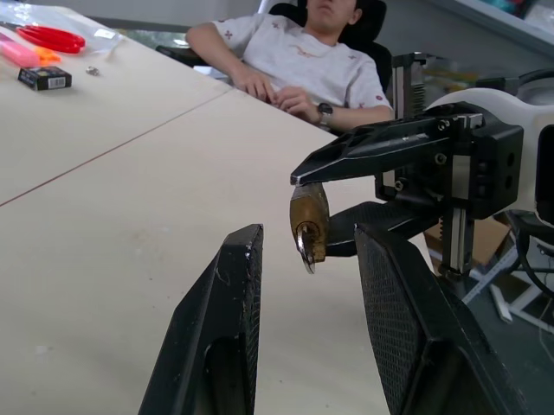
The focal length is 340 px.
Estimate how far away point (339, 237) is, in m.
0.141
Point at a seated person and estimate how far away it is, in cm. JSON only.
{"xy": [298, 60], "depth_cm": 97.4}
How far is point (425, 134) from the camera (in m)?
0.134
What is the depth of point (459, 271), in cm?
15.4
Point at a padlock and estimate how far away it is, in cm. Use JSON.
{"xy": [309, 221], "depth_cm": 11.4}
